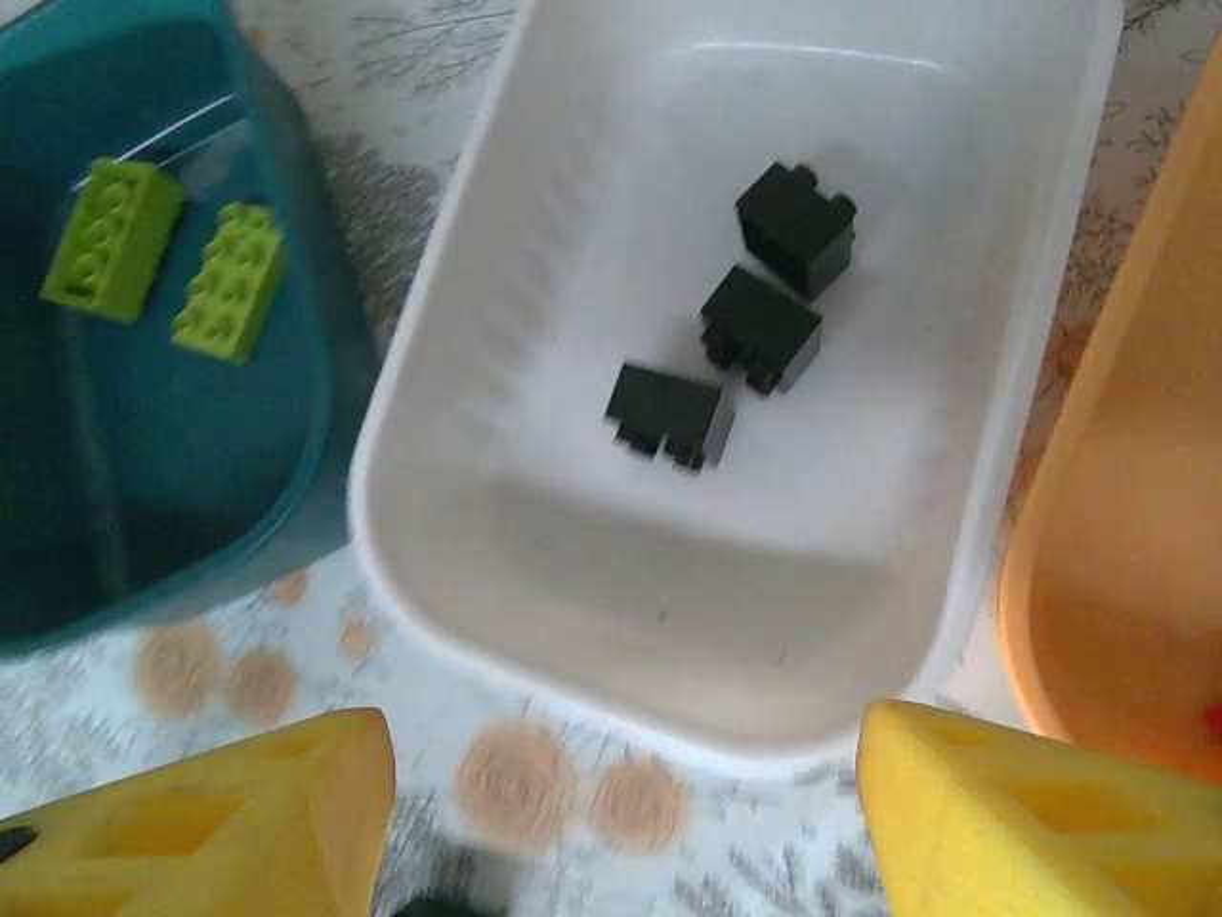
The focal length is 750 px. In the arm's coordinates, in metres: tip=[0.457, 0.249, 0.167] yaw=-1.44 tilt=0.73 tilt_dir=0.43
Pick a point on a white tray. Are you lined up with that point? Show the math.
White tray: pixel (722, 612)
Going straight down, the gripper lands at: (736, 690)
Gap right in the image ≈ -0.005 m
Gap up in the image ≈ 0.023 m
Image right, in the arm's axes = (cos(yaw), sin(yaw)) = (cos(-1.44), sin(-1.44)) = (0.130, -0.991)
Image up, in the arm's axes = (-sin(yaw), cos(yaw)) = (0.991, 0.130)
Move = gap right × image right + gap up × image up = -0.005 × (0.130, -0.991) + 0.023 × (0.991, 0.130) = (0.022, 0.008) m
Target = tip + move = (0.457, 0.249) + (0.022, 0.008) = (0.479, 0.257) m
Length of the move = √(0.022² + 0.008²) = 0.023 m
Lined up (within 0.02 m)? 0.023 ≥ 0.02, so no
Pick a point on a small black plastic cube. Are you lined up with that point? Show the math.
Small black plastic cube: pixel (799, 230)
Going straight down, the gripper lands at: (736, 690)
Gap right in the image ≈ 0.029 m
Gap up in the image ≈ 0.132 m
Image right, in the arm's axes = (cos(yaw), sin(yaw)) = (cos(-1.44), sin(-1.44)) = (0.130, -0.991)
Image up, in the arm's axes = (-sin(yaw), cos(yaw)) = (0.991, 0.130)
Move = gap right × image right + gap up × image up = 0.029 × (0.130, -0.991) + 0.132 × (0.991, 0.130) = (0.135, -0.012) m
Target = tip + move = (0.457, 0.249) + (0.135, -0.012) = (0.592, 0.237) m
Length of the move = √(0.135² + (-0.012)²) = 0.136 m
Lined up (within 0.02 m)? 0.136 ≥ 0.02, so no
